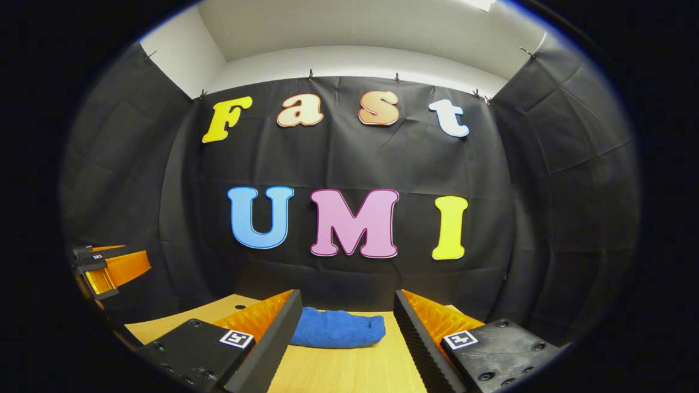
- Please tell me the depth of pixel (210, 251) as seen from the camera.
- 783 mm.
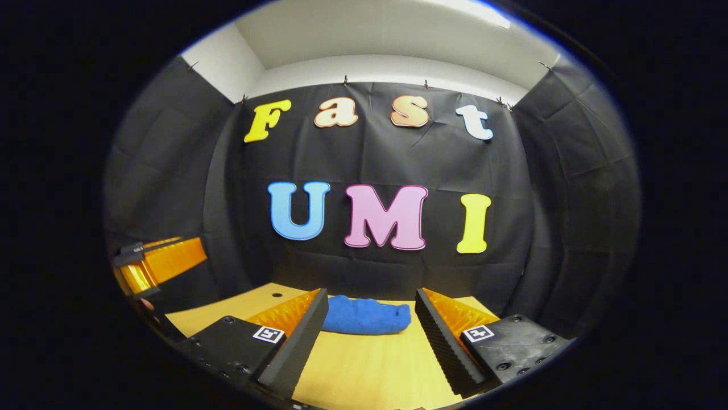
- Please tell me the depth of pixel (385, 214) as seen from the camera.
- 777 mm.
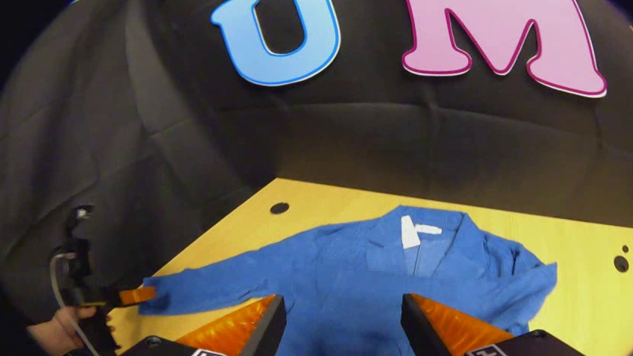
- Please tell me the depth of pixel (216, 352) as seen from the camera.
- 70 mm.
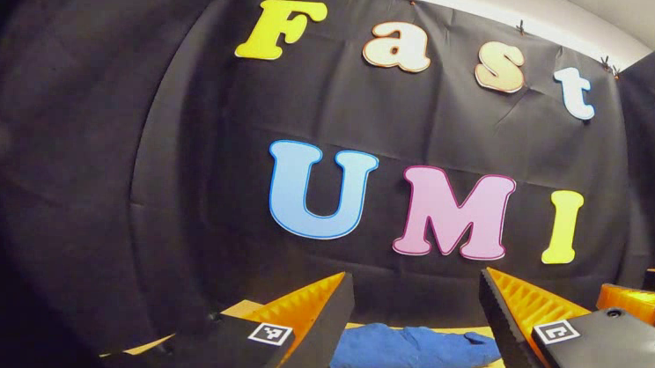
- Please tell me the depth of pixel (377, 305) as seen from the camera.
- 848 mm.
